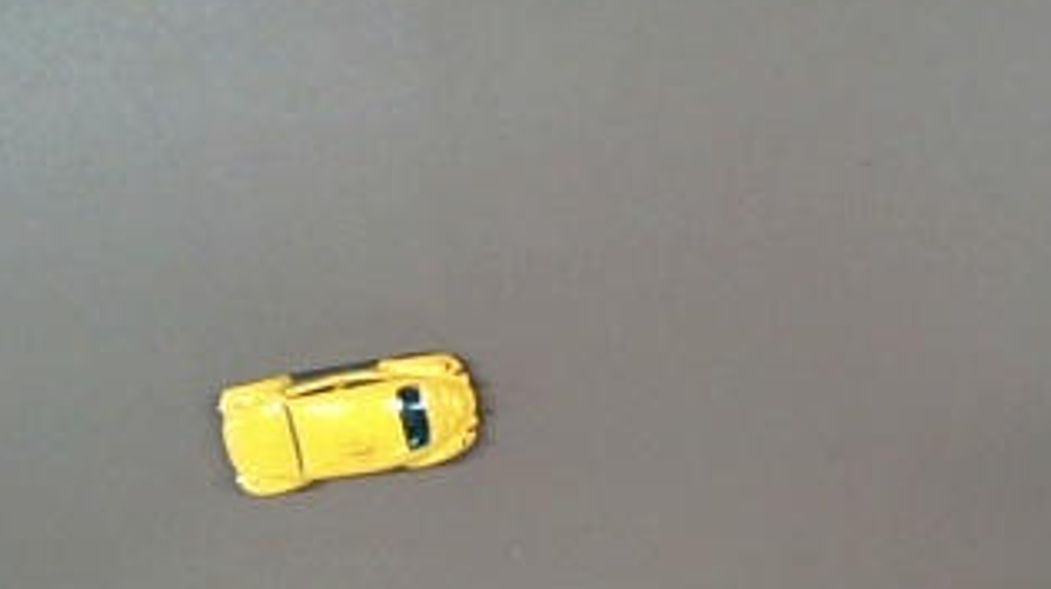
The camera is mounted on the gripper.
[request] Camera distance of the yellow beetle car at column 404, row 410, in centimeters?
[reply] Roughly 51.6 cm.
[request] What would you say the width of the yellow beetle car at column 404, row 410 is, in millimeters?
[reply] Roughly 44 mm.
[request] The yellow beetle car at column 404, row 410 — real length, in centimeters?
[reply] Roughly 10.6 cm.
